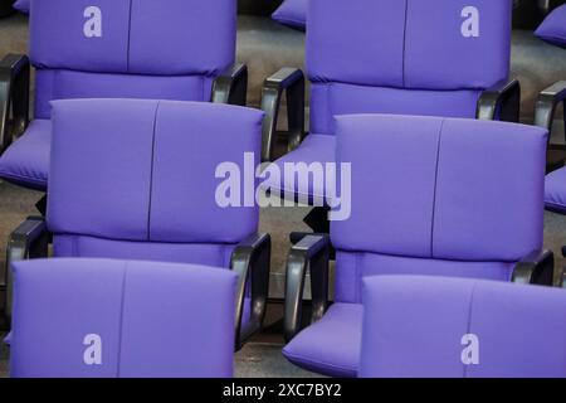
(1) In terms of distance from the camera, by what margin does the stitched seam on chair at (435, 188) exceed the purple chair backrest at (121, 320)? (in m) Leave out the unit.
Solution: 0.64
(2) Of the two, the purple chair at (418, 221) and the surface at (194, 297), which is closest to the camera?
Solution: surface at (194, 297)
(3) Which object lies further away from the lens, the surface at (259, 15) or the black armrest at (255, 277)?
Solution: surface at (259, 15)
(4) how far away is the surface at (63, 52) from the camera in this shot
(in m) Leave out the unit.
Solution: 5.45
(5) I need the actual distance from the surface at (63, 52) to the purple chair at (418, 221), not the on-screen one. (in m) Leave out the unit.
Solution: 1.25
(6) Between the black armrest at (255, 277) and the purple chair backrest at (121, 320), what's the distance? (in m) Leave out the unit.
Solution: 0.79
(7) What's the depth of the surface at (458, 110) in this frame? (in m) Leave out the unit.
Solution: 5.38
(8) Tell me how far it is between the surface at (458, 110) and the stitched seam on chair at (435, 188). (in m) Leave out the unit.
Solution: 0.74
